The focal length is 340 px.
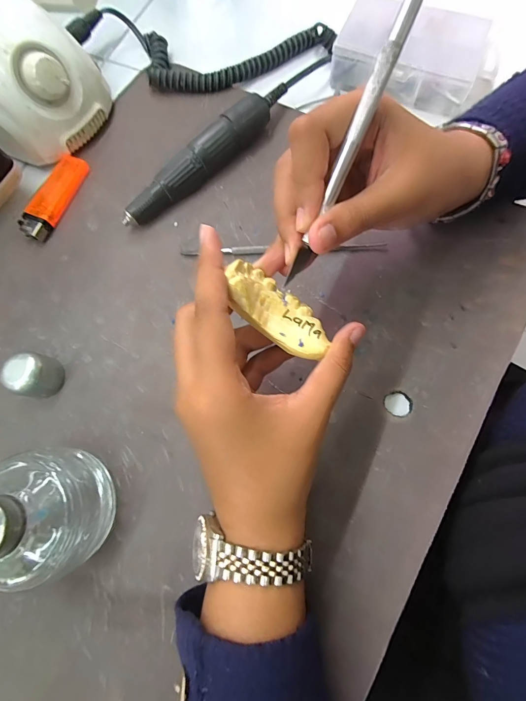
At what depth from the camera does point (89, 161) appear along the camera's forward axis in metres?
0.297

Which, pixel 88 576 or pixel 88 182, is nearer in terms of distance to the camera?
pixel 88 576

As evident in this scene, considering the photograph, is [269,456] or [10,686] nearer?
[269,456]

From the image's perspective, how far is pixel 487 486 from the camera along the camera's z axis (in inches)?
8.49

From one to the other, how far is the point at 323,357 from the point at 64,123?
0.291 meters

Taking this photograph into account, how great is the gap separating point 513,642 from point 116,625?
222 millimetres

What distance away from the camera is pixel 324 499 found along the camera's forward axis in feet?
0.715

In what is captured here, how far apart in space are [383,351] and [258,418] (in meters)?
0.127

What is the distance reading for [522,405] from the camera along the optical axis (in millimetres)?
233

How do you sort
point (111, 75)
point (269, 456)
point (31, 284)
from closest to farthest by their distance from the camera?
point (269, 456), point (31, 284), point (111, 75)

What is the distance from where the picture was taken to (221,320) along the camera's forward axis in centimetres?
15.6

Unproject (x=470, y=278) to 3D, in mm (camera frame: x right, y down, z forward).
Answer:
(156, -54, 254)

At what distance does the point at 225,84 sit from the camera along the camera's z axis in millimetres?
310

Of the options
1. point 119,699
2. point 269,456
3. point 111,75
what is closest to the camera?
point 269,456

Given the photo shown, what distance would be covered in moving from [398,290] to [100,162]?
0.277m

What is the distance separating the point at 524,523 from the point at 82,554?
0.247 m

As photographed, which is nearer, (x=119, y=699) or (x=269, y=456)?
(x=269, y=456)

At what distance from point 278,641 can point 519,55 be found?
823 millimetres

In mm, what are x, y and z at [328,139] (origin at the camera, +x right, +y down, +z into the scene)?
(30, -95, 152)

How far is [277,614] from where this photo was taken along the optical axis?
150 millimetres

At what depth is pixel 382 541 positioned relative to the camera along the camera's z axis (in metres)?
0.213

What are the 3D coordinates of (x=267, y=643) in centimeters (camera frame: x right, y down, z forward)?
(0.2, 12.6, 14.6)

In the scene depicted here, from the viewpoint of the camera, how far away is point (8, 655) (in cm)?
20.1
